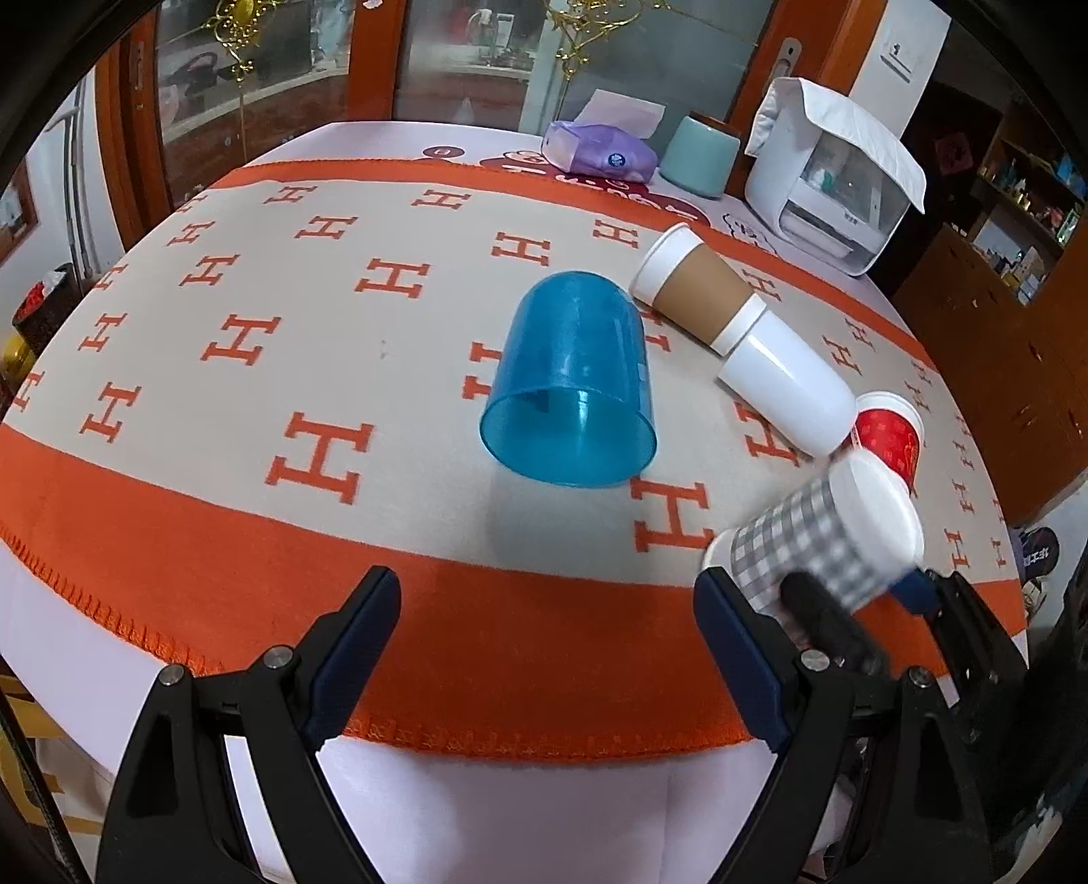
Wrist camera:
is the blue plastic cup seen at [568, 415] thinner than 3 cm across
No
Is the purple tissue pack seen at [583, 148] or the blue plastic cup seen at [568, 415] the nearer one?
The blue plastic cup
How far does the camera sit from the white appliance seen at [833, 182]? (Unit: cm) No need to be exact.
42 cm
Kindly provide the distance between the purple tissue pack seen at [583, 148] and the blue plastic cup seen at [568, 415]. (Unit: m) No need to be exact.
0.42 m
